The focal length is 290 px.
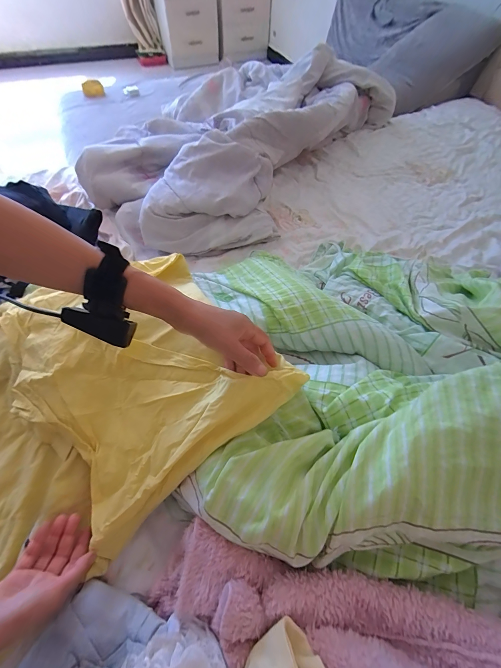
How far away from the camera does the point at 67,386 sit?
39.5 centimetres

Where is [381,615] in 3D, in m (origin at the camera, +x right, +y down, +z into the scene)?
(0.134, 0.289, 0.294)

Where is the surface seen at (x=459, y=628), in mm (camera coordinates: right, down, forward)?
(202, 285, 277)

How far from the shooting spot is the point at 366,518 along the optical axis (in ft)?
0.972

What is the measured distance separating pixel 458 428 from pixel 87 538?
0.477 metres

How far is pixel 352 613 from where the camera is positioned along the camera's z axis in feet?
0.980

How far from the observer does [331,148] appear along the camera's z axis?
101.0 cm

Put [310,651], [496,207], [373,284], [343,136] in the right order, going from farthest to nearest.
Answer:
[343,136]
[496,207]
[373,284]
[310,651]

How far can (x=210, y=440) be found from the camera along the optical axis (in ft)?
1.162

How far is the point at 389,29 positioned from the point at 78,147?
160.0 cm

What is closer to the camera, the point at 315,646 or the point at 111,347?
the point at 315,646

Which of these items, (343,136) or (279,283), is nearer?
(279,283)

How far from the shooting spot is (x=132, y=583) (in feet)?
1.230

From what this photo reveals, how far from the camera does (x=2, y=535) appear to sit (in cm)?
38.4

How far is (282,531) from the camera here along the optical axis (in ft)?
0.962

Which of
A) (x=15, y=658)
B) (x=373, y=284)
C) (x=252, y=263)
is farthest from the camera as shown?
(x=252, y=263)

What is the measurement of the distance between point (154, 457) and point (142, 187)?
2.213ft

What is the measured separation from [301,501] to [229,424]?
0.378 ft

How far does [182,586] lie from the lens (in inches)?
12.65

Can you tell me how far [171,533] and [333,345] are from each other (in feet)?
1.245

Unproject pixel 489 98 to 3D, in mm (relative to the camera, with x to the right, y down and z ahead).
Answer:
(1056, -1042, 1267)

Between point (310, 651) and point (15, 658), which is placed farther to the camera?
point (15, 658)

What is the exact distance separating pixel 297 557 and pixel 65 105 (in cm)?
190.9
